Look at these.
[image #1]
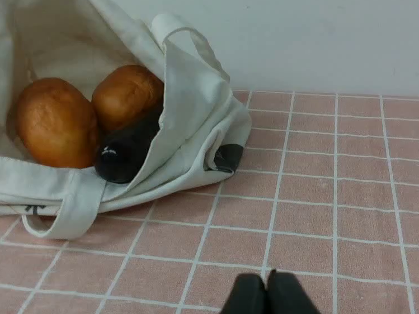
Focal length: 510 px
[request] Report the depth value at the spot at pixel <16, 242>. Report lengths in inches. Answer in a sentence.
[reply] From where the picture was taken, the spot at pixel <16, 242> is about 15.1 inches away.
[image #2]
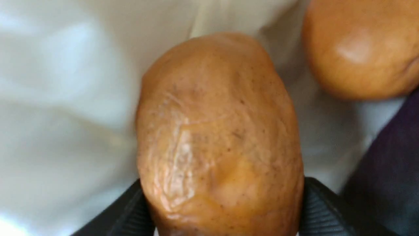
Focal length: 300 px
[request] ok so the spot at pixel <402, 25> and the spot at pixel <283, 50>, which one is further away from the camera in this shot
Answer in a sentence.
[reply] Comparing the spot at pixel <283, 50> and the spot at pixel <402, 25>, the more distant object is the spot at pixel <283, 50>.
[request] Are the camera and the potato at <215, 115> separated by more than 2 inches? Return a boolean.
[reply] True
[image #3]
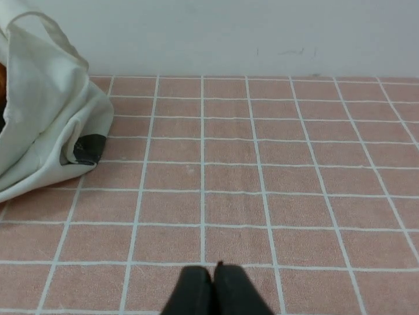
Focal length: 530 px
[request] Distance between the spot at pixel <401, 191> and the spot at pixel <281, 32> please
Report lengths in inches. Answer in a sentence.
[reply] The straight-line distance between the spot at pixel <401, 191> and the spot at pixel <281, 32> is 9.0 inches.
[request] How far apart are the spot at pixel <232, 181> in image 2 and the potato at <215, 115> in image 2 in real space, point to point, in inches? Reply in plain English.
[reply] Straight-line distance, the spot at pixel <232, 181> in image 2 to the potato at <215, 115> in image 2: 0.7 inches.
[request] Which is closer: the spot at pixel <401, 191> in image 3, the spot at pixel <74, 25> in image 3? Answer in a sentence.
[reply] In the depth comparison of the spot at pixel <401, 191> in image 3 and the spot at pixel <74, 25> in image 3, the closer one is the spot at pixel <401, 191> in image 3.
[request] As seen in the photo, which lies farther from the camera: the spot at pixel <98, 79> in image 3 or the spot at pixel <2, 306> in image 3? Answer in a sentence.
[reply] As for the spot at pixel <98, 79> in image 3 and the spot at pixel <2, 306> in image 3, the farther away is the spot at pixel <98, 79> in image 3.
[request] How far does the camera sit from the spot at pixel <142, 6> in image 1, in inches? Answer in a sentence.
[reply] The distance between the camera and the spot at pixel <142, 6> in image 1 comes out to 22.4 inches.
